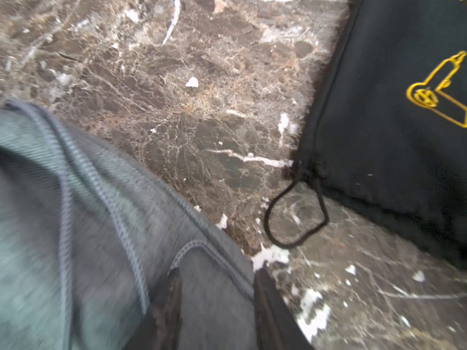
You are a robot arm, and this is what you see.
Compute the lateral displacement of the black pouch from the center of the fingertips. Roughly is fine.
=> right by 6 in
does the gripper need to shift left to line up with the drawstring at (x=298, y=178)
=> nope
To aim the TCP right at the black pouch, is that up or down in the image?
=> up
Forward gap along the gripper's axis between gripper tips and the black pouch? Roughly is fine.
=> 4 in
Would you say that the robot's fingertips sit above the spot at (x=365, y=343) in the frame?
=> yep
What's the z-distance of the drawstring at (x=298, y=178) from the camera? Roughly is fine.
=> 7 in
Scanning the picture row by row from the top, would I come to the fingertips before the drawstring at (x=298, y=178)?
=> nope
